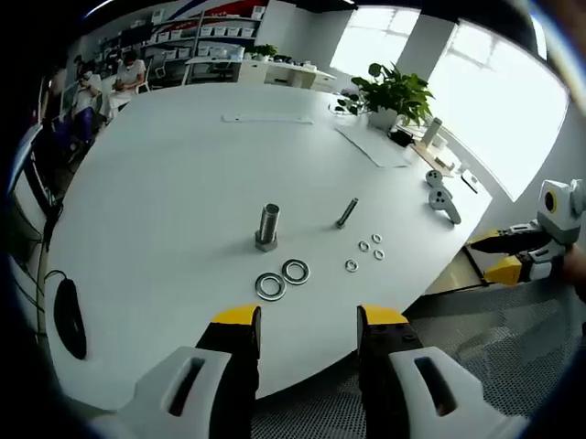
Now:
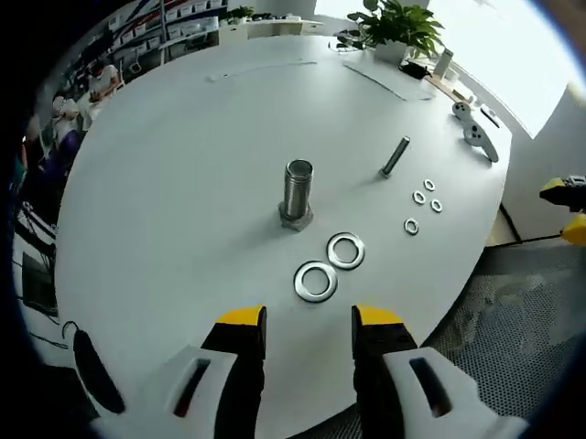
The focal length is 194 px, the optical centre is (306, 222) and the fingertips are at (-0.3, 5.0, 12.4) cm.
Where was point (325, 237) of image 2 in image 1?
[283, 260]
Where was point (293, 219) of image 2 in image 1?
[263, 243]
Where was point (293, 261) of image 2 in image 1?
[257, 271]
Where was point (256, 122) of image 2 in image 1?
[252, 168]
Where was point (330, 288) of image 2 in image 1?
[279, 293]
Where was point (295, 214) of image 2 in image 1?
[265, 240]
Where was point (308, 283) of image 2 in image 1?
[265, 287]
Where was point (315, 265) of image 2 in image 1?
[272, 276]
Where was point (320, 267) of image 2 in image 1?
[276, 279]
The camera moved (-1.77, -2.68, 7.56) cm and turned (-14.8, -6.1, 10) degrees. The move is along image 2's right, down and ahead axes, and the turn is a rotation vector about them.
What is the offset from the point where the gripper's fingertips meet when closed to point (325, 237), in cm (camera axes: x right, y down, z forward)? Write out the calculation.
Same point in image 1: (283, 260)
Lens distortion: small
With the camera's turn undone = (283, 260) rotated by (14.8, 6.1, -10) degrees = (306, 211)
Parallax in y = 211 − 237 = -26 px
Pixels from centre = 211 − 222 = -11 px
Depth = (focal length × move down − pixels from centre × move ahead) / parallax = (194 × (-2.68) − (-11) × 7.56) / (-26) = (-519.92 − (-83.16)) / (-26) = -436.76 / (-26) = 16.8 cm
Right of the camera = (x − centre x) × depth / focal length = (325 − 306) × 16.8 / 194 = 1.6 cm
Down from the camera = (y − centre y) × depth / focal length = (237 − 222) × 16.8 / 194 = 1.3 cm
Offset = (right, down, depth) − fingertips = (1.6, 1.3, 16.8) − (-0.3, 5.0, 12.4) = (1.9, -3.7, 4.4) cm
Between the fingers? no
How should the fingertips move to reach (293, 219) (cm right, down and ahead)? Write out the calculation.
Same point in image 1: (263, 243)
Lens distortion: small
With the camera's turn undone = (263, 243) rotated by (14.8, 6.1, -10) degrees = (284, 198)
Parallax in y = 198 − 219 = -21 px
Pixels from centre = 198 − 222 = -24 px
Depth = (focal length × move down − pixels from centre × move ahead) / parallax = (194 × (-2.68) − (-24) × 7.56) / (-21) = (-519.92 − (-181.44)) / (-21) = -338.48 / (-21) = 16.1 cm
Right of the camera = (x − centre x) × depth / focal length = (293 − 306) × 16.1 / 194 = -1.1 cm
Down from the camera = (y − centre y) × depth / focal length = (219 − 222) × 16.1 / 194 = -0.2 cm
Offset = (right, down, depth) − fingertips = (-1.1, -0.2, 16.1) − (-0.3, 5.0, 12.4) = (-0.8, -5.2, 3.7) cm
Between the fingers? no
